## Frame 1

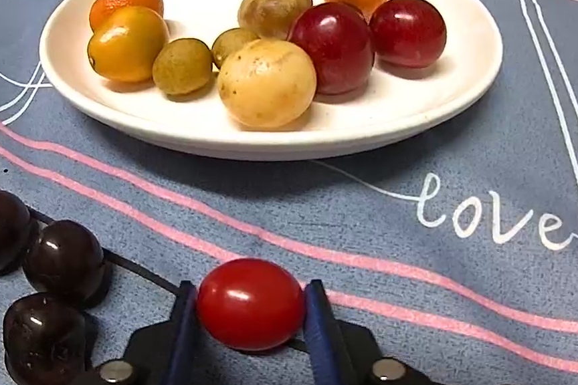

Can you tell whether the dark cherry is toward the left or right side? left
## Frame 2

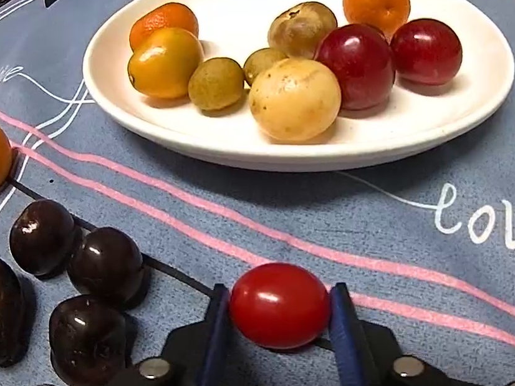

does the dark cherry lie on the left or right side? left
